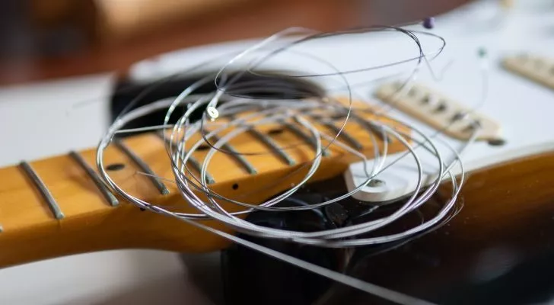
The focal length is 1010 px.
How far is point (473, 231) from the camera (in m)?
0.470
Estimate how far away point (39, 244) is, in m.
0.446
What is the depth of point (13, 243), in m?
0.440
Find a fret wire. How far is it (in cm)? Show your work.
Location: (269, 143)
Opposite edges: (228, 114), (295, 163)
Apparent span = √((295 − 228)² + (163 − 114)²) = 83 px
True span ≈ 4.2 cm
Distance = focal length × true span ÷ apparent span = 1010 × 4.2 ÷ 83 = 51.1 cm
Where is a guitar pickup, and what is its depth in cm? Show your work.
Location: (440, 111)
Opposite edges: (379, 88), (499, 136)
Apparent span = √((499 − 379)² + (136 − 88)²) = 129 px
True span ≈ 7.3 cm
Distance = focal length × true span ÷ apparent span = 1010 × 7.3 ÷ 129 = 57.2 cm
